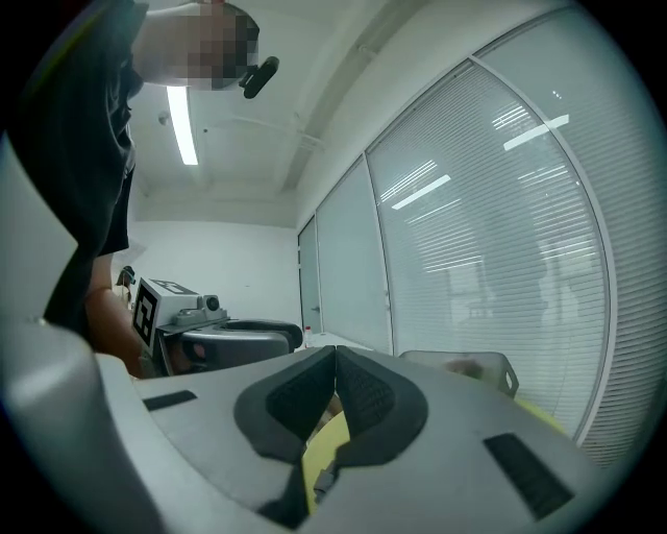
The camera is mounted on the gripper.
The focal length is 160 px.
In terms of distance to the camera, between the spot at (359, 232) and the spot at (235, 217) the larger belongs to the spot at (235, 217).
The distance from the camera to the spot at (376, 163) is 1.10 m.
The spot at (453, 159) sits 0.60 m from the camera.
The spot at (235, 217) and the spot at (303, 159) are 1.65 m apart.
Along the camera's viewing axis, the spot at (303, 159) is 2.51 m out.
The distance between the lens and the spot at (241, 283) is 2.41 m.
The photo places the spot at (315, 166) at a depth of 2.24 m.
